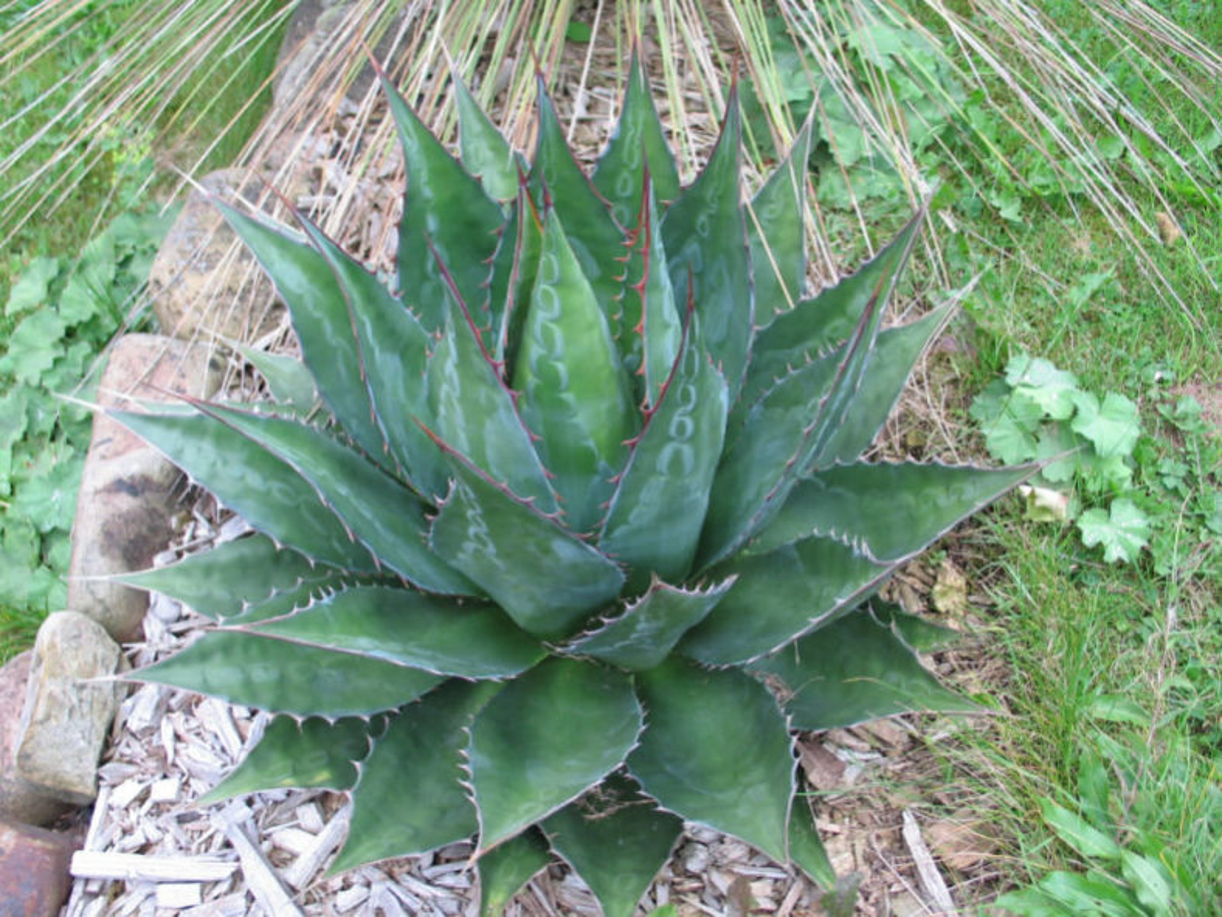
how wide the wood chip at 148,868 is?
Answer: 16 millimetres
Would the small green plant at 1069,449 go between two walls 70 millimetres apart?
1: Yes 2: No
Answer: 2: No
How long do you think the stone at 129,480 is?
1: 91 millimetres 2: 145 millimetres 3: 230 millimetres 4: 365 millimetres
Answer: 3: 230 millimetres
